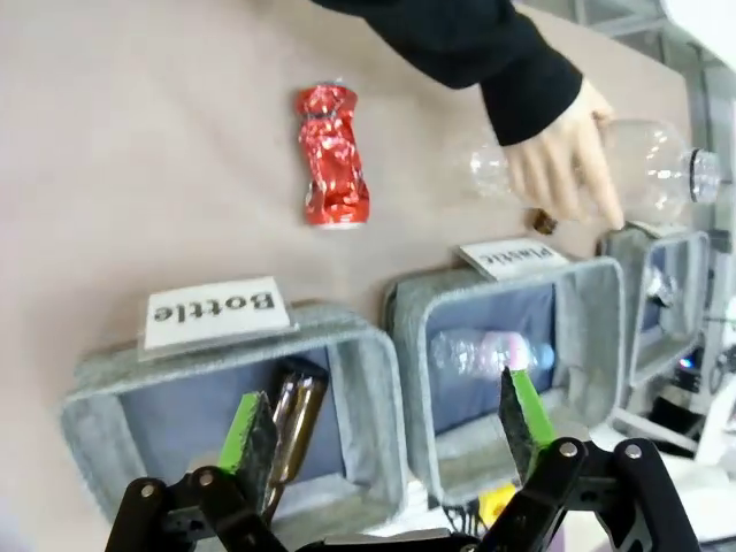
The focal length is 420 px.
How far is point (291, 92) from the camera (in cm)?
34.4
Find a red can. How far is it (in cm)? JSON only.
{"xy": [338, 200], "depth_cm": 33.7}
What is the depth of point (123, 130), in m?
0.290
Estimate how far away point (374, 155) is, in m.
0.388
